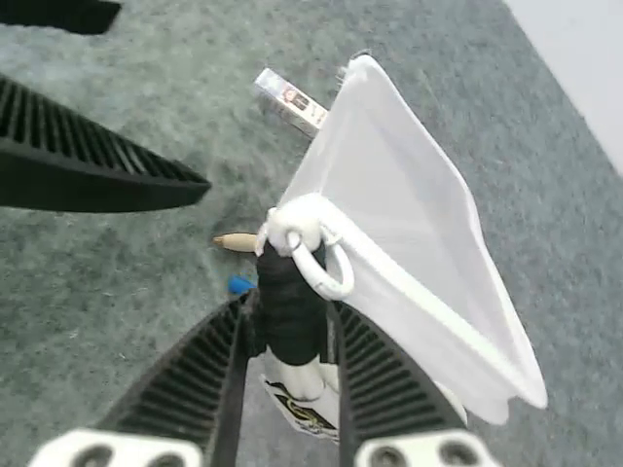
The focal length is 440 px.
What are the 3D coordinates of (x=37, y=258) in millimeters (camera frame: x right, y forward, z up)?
(-151, 235, -13)

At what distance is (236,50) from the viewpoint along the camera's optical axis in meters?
0.311

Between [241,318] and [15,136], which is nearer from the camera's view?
[15,136]

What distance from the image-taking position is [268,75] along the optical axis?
29.7 cm

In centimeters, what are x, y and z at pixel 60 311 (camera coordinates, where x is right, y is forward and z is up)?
(-13.7, 23.2, -4.1)

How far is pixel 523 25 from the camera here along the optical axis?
430mm

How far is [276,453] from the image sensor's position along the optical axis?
248 mm

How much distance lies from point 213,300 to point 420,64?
0.845ft

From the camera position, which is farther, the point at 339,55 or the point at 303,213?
the point at 339,55

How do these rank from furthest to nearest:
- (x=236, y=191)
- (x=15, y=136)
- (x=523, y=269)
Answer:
(x=523, y=269)
(x=236, y=191)
(x=15, y=136)

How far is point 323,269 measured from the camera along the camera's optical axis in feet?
0.426

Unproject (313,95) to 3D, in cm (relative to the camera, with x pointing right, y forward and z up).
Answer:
(-0.5, 32.2, 10.2)

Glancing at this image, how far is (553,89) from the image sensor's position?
1.379 feet

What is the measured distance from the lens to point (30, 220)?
9.39 inches

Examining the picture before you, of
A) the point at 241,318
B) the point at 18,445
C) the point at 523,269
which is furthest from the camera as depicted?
the point at 523,269

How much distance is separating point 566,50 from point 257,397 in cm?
41.1

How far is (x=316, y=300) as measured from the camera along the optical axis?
0.125 metres

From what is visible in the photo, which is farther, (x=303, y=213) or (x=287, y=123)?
(x=287, y=123)

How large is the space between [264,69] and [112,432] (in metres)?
0.263

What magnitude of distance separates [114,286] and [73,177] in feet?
0.523

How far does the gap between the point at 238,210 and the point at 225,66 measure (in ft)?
0.345

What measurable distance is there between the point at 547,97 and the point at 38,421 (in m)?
0.460

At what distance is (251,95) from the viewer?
0.304m
